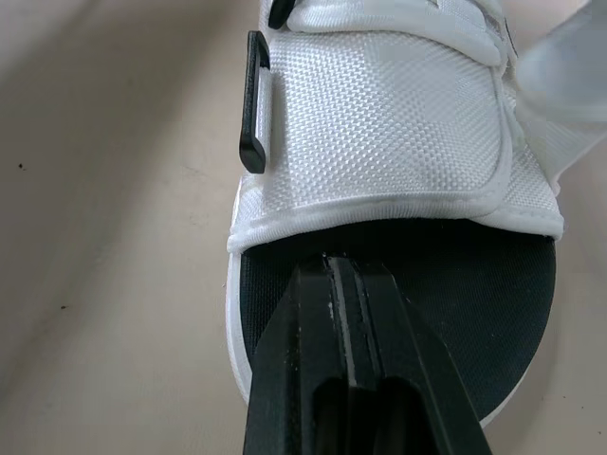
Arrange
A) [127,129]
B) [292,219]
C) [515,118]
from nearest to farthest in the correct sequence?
[292,219] → [515,118] → [127,129]

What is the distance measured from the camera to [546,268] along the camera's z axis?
0.10 metres

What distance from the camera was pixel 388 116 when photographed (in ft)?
0.27

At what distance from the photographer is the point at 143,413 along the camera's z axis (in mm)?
90

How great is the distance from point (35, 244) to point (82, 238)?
0.01 metres

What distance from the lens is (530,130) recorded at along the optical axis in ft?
0.33

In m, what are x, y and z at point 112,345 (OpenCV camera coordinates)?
(-0.051, 0.030, 0.097)

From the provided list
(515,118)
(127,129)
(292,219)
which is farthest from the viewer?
(127,129)

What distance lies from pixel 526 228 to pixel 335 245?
0.156 ft

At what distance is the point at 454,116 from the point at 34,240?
0.12 meters

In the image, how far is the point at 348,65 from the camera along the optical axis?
8.7cm

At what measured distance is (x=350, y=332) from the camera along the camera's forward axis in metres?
0.06

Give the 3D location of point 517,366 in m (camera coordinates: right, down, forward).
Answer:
(0.054, 0.035, 0.094)

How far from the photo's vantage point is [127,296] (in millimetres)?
105

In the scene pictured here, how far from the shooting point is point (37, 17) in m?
0.17

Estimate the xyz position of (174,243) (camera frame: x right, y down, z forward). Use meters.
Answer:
(-0.040, 0.004, 0.116)

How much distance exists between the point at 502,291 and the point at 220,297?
7.9 cm

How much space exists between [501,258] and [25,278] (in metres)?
0.14

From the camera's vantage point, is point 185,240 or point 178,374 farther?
point 185,240

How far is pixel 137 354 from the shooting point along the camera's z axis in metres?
0.10

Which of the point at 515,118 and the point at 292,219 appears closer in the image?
the point at 292,219

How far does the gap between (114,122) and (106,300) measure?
7.3 centimetres

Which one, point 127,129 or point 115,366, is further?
point 127,129
